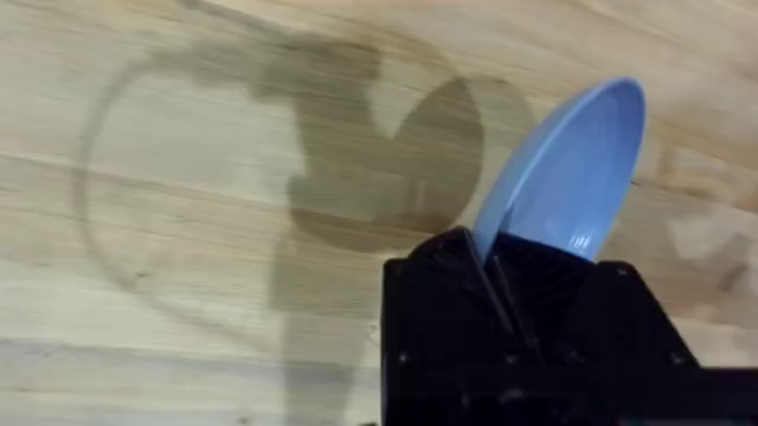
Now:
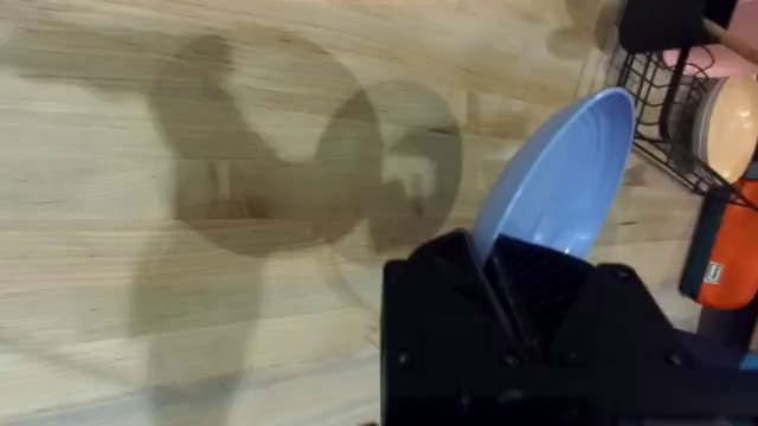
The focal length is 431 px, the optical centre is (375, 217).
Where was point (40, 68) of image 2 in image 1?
[309, 87]
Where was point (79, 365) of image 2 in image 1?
[280, 329]
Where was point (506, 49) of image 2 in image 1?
[714, 105]
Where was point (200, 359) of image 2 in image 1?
[367, 349]
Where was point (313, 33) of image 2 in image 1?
[522, 75]
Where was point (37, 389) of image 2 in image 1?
[248, 340]
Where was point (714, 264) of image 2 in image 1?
out of view
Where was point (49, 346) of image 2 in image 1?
[264, 307]
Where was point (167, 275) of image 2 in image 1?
[358, 269]
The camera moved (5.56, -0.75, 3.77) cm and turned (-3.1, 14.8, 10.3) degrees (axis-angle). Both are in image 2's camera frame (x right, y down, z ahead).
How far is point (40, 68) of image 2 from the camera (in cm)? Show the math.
In image 1: (309, 87)
Lens distortion: small
With the camera's turn undone = (309, 87) rotated by (3.1, -14.8, -10.3) degrees = (158, 75)
Shift in x = 158 - 40 = 118 px
Pixels from centre = 158 - 375 = -217 px
Depth = (focal length × move right - pixels from centre × move ahead) / shift = (431 × 5.56 - (-217) × 3.77) / 118 = (2396.36 - (-818.09)) / 118 = 3214.45 / 118 = 27.2 cm
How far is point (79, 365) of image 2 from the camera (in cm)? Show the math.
In image 1: (280, 329)
Lens distortion: small
With the camera's turn undone = (280, 329) rotated by (3.1, -14.8, -10.3) degrees = (178, 340)
Shift in x = 178 - 79 = 99 px
Pixels from centre = 178 - 375 = -197 px
Depth = (focal length × move right - pixels from centre × move ahead) / shift = (431 × 5.56 - (-197) × 3.77) / 99 = (2396.36 - (-742.69)) / 99 = 3139.05 / 99 = 31.7 cm
